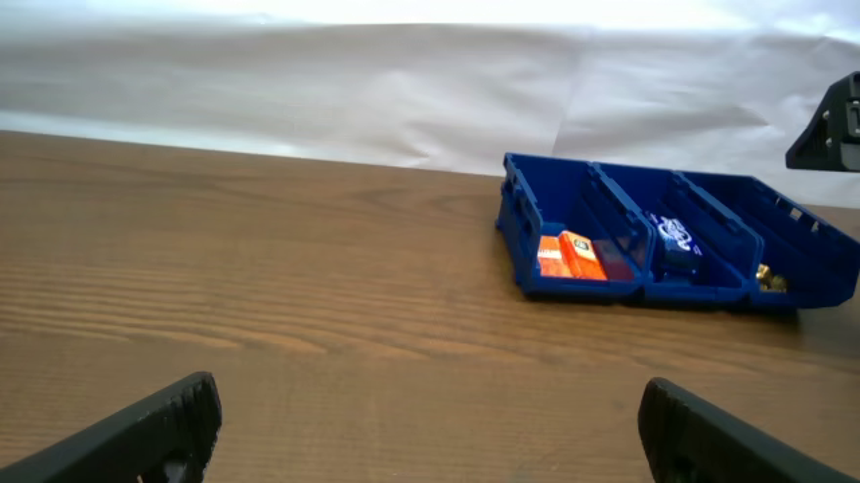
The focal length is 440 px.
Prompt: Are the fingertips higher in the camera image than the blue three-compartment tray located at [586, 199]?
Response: no

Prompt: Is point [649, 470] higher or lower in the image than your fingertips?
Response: lower

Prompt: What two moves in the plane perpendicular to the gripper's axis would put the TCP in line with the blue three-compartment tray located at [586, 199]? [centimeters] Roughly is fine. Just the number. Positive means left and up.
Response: (-15, -9)

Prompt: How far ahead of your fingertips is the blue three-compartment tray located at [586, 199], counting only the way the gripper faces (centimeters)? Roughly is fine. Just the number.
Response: 37

